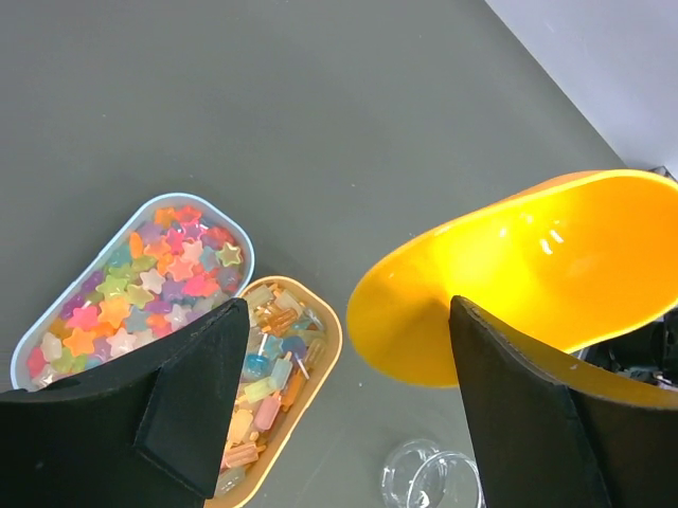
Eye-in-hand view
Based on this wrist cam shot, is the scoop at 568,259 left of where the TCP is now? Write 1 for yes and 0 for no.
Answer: 0
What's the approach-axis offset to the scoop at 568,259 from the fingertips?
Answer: About 1.8 centimeters, forward only.
